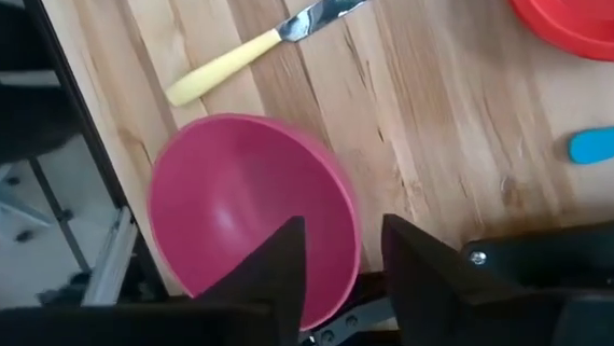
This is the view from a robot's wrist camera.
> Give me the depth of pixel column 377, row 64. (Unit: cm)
Roughly 23.3 centimeters.
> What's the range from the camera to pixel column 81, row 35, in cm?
31.4 centimeters or so.
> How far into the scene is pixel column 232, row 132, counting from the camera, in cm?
Approximately 22.3 centimeters.
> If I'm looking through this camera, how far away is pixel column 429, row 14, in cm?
Maybe 21.5 centimeters.
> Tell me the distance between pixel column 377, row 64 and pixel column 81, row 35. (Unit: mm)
Around 269 millimeters.
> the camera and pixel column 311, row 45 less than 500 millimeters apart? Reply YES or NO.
YES
